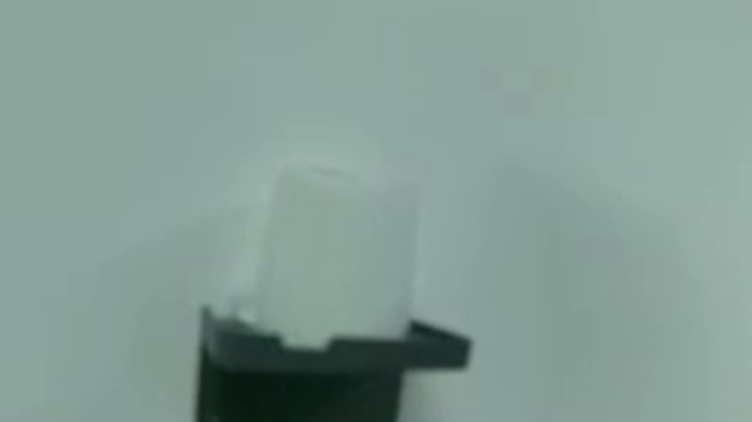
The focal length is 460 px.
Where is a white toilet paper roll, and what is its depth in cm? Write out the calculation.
Position in the image: (338, 247)
Opposite edges: (333, 171), (333, 335)
Apparent size = 335 - 171 = 164 px
Physical size ≈ 9.6 cm
Distance from the camera = focal length * physical size / apparent size = 460 * 9.6 / 164 = 26.9 cm
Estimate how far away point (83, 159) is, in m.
0.260
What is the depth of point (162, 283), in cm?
28.8
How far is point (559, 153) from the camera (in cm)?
45.9
